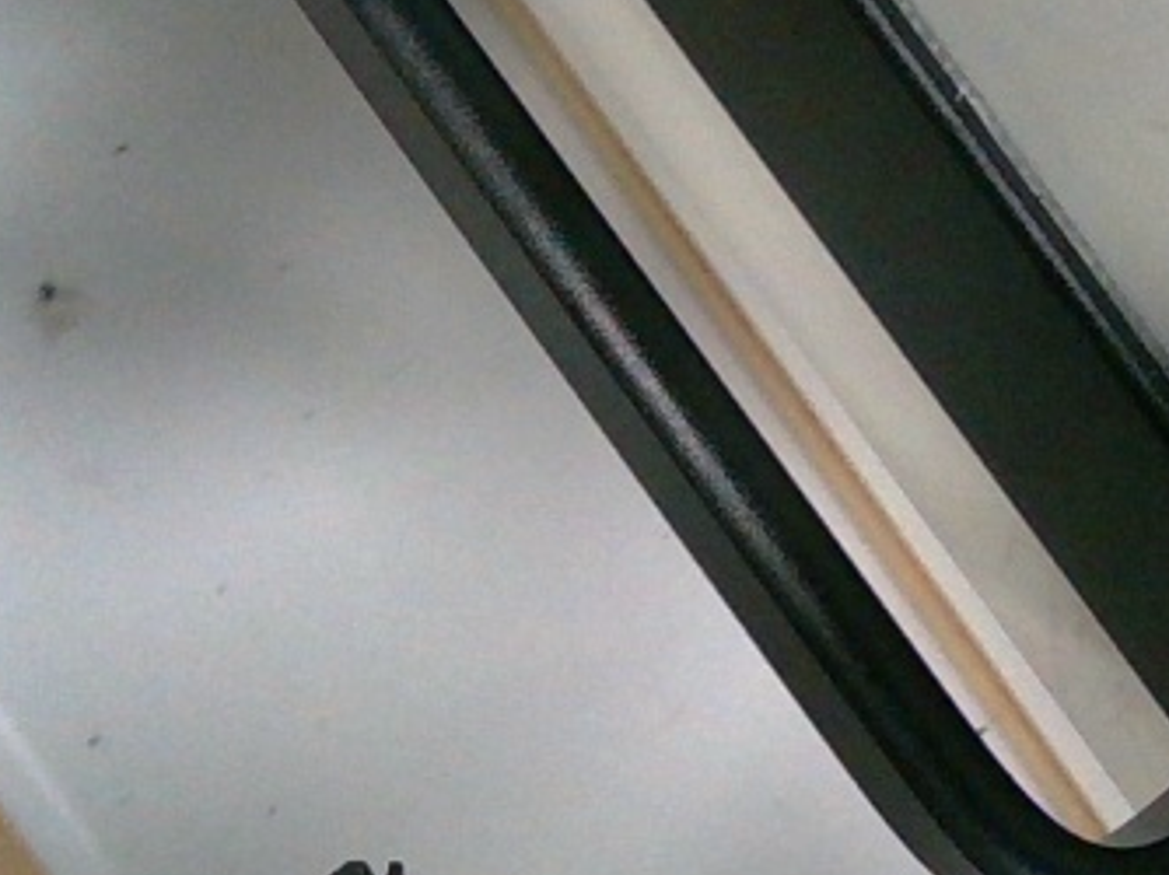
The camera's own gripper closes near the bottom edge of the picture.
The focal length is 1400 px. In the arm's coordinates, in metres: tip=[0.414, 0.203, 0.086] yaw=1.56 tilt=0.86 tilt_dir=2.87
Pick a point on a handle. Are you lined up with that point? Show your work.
Handle: at (617, 400)
Where the gripper would land if it went straight down: (898, 867)
Offset right in the image ≈ -0.023 m
Offset up in the image ≈ 0.029 m
Image right, in the arm's axes = (cos(yaw), sin(yaw)) = (cos(1.56), sin(1.56)) = (0.011, 1.000)
Image up, in the arm's axes = (-sin(yaw), cos(yaw)) = (-1.000, 0.011)
Move = offset right × image right + offset up × image up = -0.023 × (0.011, 1.000) + 0.029 × (-1.000, 0.011) = (-0.029, -0.023) m
Goal = tip + move = (0.414, 0.203) + (-0.029, -0.023) = (0.385, 0.180) m
Length of the move = √((-0.029)² + (-0.023)²) = 0.037 m
Lined up (within 0.02 m)? 0.037 ≥ 0.02, so no
